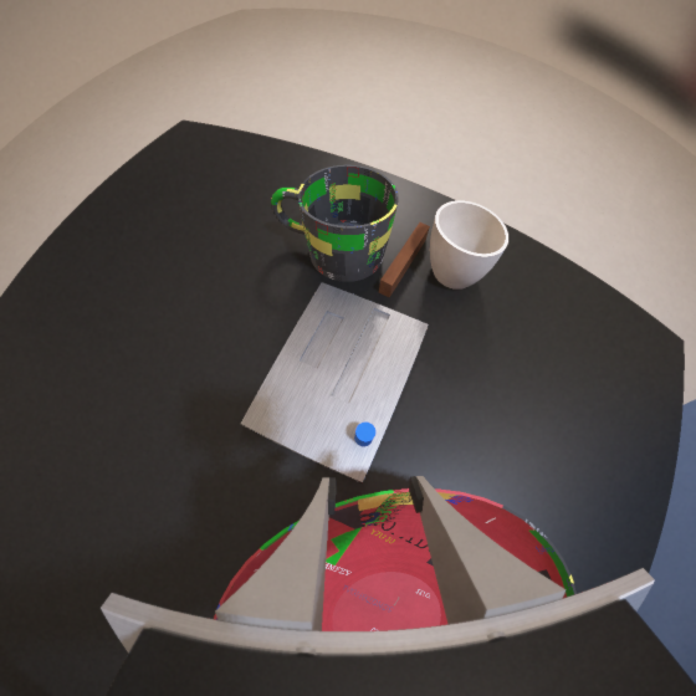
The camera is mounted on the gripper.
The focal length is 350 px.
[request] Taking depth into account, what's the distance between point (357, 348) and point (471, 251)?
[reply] roughly 0.154 m
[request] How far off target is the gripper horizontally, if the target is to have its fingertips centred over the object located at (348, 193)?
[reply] roughly 0.220 m
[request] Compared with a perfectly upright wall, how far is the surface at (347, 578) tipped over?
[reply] roughly 53°
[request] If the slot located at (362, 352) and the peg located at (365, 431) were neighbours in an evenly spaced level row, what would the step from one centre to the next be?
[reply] roughly 0.069 m
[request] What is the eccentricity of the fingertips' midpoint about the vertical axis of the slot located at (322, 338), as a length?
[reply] roughly 0.124 m
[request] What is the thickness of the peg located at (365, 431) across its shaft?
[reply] roughly 0.014 m
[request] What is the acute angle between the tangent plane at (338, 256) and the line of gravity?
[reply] roughly 4°
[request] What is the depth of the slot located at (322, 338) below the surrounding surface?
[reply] roughly 0.004 m
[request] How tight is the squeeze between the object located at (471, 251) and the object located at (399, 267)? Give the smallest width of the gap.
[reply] roughly 0.012 m
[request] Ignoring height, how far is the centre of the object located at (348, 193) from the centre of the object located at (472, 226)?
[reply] roughly 0.107 m
